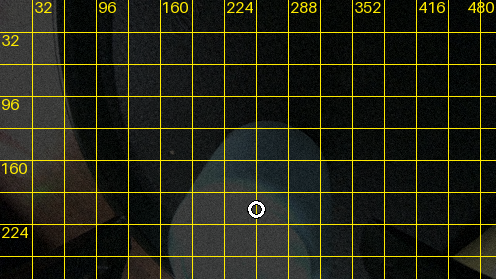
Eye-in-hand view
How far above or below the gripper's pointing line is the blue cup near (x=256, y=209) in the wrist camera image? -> Up: 1.9 cm.
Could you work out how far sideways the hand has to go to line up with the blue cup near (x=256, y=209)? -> Right: 0.3 cm.
